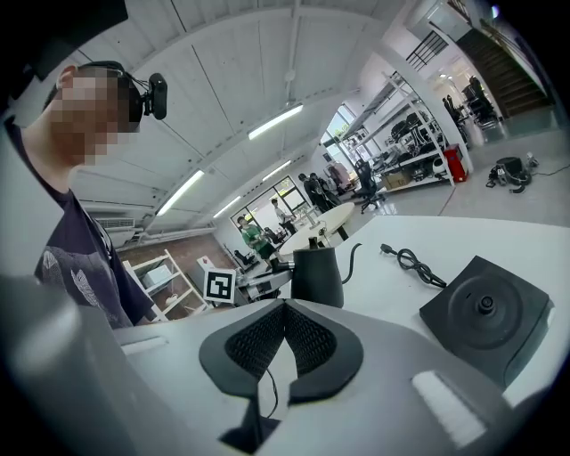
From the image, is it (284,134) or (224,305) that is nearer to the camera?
(224,305)

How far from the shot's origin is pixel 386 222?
21.86 inches

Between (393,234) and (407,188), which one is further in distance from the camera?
(407,188)

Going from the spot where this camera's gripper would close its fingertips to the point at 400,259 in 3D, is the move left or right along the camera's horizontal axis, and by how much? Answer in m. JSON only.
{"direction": "right", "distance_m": 0.325}

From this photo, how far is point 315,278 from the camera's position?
10.84 inches

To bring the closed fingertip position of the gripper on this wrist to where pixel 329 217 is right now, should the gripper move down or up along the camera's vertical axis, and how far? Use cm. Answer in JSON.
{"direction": "up", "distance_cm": 21.6}

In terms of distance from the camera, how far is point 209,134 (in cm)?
173.5

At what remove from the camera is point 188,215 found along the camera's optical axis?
11.833ft

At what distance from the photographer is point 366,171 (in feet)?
8.07

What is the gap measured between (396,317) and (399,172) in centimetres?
295.3

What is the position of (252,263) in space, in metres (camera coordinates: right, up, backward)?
(-1.337, -1.229, -5.277)

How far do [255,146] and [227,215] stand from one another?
3001 millimetres

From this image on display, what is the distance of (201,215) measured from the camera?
397.6cm

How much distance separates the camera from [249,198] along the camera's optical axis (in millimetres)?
5022

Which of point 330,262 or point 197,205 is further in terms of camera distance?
point 197,205

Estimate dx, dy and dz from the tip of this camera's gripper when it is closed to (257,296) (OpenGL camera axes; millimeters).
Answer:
(-53, -83, -165)

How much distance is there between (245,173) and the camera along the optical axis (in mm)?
3790

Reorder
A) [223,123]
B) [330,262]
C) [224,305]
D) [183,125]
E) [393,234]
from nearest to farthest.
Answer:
[224,305] < [330,262] < [393,234] < [183,125] < [223,123]

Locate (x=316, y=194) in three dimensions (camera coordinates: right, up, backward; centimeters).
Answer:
(69.6, 85.9, -293.7)

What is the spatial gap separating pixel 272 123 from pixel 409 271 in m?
2.67

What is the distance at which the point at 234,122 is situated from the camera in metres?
1.82

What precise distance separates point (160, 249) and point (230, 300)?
3.99 metres

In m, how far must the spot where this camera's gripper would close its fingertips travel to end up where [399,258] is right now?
0.38

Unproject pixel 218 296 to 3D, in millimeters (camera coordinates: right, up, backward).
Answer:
(-130, -123, -232)

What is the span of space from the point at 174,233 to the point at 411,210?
5155 mm

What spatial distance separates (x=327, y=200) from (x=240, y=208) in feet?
11.29

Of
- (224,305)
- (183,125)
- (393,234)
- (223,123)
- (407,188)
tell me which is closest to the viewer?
(224,305)
